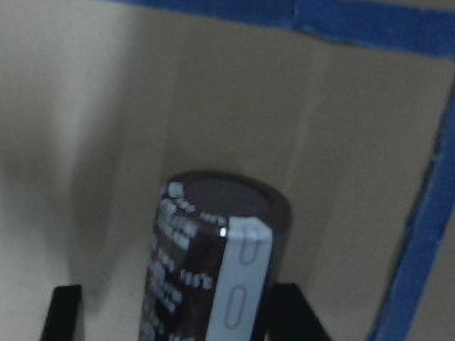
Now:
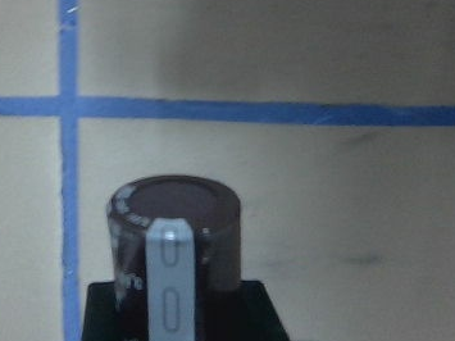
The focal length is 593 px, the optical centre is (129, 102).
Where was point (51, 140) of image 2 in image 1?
[421, 106]
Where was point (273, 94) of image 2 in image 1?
out of view
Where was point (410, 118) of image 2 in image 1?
out of view
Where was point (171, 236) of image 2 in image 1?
moved
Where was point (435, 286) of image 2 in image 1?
out of view
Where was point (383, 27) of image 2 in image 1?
out of view
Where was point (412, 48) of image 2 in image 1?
out of view
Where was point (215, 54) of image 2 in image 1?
out of view
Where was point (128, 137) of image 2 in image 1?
out of view
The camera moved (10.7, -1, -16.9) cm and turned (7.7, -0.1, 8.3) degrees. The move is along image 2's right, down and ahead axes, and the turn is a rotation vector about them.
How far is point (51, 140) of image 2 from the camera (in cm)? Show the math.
Same point in image 1: (421, 106)
Lens distortion: small
Corrected for the turn = (421, 106) rotated by (-7.7, 0.1, -8.3) degrees = (427, 143)
Shift in x = 427 - 51 = 376 px
Pixels from centre = 427 - 129 = 298 px
Depth = (focal length * move right - pixels from centre * move ahead) / shift = (593 * 10.7 - 298 * (-16.9)) / 376 = (6345.1 - (-5036.2)) / 376 = 11381.3 / 376 = 30.3 cm
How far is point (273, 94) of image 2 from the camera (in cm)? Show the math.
Same point in image 1: out of view, so can't triangulate
Estimated depth: about 28.8 cm
